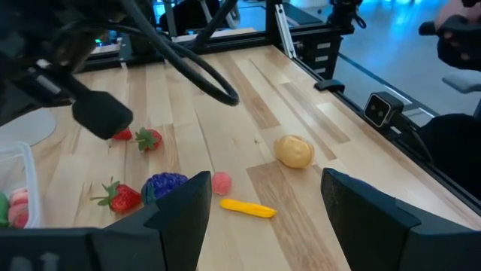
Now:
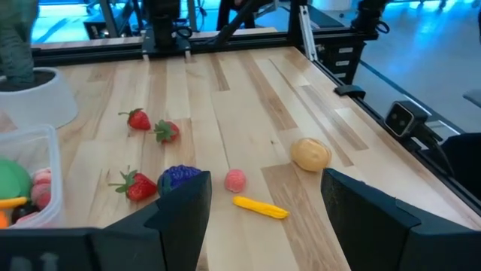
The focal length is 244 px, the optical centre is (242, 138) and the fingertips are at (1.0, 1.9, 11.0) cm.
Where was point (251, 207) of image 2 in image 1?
[239, 208]
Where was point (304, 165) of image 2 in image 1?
[289, 162]
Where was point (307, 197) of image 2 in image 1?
[293, 194]
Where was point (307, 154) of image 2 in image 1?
[290, 151]
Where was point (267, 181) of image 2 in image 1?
[253, 181]
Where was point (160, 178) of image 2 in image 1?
[143, 188]
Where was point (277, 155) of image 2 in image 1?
[262, 154]
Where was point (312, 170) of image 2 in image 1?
[296, 167]
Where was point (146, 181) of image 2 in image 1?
[130, 192]
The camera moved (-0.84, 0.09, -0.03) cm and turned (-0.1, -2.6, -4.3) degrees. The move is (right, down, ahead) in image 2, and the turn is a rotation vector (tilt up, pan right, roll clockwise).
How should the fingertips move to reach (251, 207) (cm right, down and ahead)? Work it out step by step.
Match in image 1: (239, 208)
Lens distortion: small
With the camera's turn undone = (239, 208) rotated by (0.1, 2.6, 4.3) degrees = (245, 208)
Shift in x = 245 - 251 = -6 px, too small to triangulate
Depth ≈ 28.8 cm
Right of the camera = (x - centre x) × depth / focal length = (251 - 242) × 28.8 / 244 = 1.1 cm
Down from the camera = (y - centre y) × depth / focal length = (207 - 138) × 28.8 / 244 = 8.1 cm
Offset = (right, down, depth) - fingertips = (1.1, 8.1, 28.8) - (1.0, 1.9, 11.0) = (0.1, 6.2, 17.8) cm
Would the fingertips close on that exact spot? no
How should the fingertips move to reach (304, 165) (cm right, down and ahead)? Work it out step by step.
Match in image 1: (289, 162)
Lens distortion: small
With the camera's turn undone = (289, 162) rotated by (0.1, 2.6, 4.3) degrees = (299, 166)
Shift in x = 299 - 304 = -5 px, too small to triangulate
Depth ≈ 33.0 cm
Right of the camera = (x - centre x) × depth / focal length = (304 - 242) × 33.0 / 244 = 8.4 cm
Down from the camera = (y - centre y) × depth / focal length = (165 - 138) × 33.0 / 244 = 3.7 cm
Offset = (right, down, depth) - fingertips = (8.4, 3.7, 33.0) - (1.0, 1.9, 11.0) = (7.4, 1.8, 22.0) cm
Would the fingertips close on that exact spot? no
